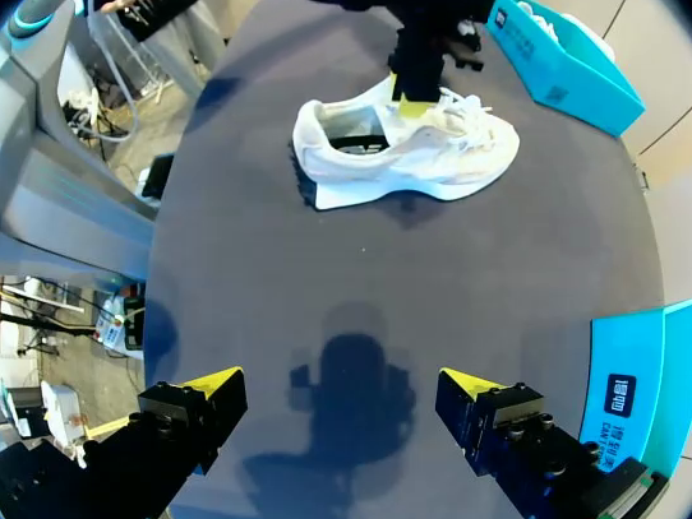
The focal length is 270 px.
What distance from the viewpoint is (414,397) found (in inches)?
10.25

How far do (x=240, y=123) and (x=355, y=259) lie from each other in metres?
0.288

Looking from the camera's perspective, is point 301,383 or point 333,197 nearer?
point 301,383

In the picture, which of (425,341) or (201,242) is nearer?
(425,341)

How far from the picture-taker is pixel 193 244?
1.041ft

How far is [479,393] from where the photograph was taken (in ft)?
0.259

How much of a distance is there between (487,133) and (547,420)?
0.306 metres

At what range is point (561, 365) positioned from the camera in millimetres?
252

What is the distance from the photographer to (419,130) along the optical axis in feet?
0.695

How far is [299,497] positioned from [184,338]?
0.253m

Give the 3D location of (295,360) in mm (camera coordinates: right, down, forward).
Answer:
(-55, 111, 277)

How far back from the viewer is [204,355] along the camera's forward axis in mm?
282

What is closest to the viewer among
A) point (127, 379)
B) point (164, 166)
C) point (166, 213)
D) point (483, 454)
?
point (483, 454)

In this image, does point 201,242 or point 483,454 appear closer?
point 483,454

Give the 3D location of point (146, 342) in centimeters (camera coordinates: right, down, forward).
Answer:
(-28.1, 11.2, 28.8)

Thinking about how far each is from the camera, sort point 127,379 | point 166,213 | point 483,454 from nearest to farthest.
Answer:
point 483,454 → point 166,213 → point 127,379

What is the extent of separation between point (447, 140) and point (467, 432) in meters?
0.241

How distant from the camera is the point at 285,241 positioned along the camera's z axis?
0.311 meters

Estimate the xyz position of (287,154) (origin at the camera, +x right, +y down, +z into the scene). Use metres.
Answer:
(-0.078, -0.143, 0.341)

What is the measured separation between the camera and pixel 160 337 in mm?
289

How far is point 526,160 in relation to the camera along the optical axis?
0.325m

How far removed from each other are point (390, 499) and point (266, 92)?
2.055 ft

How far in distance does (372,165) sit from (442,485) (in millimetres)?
378
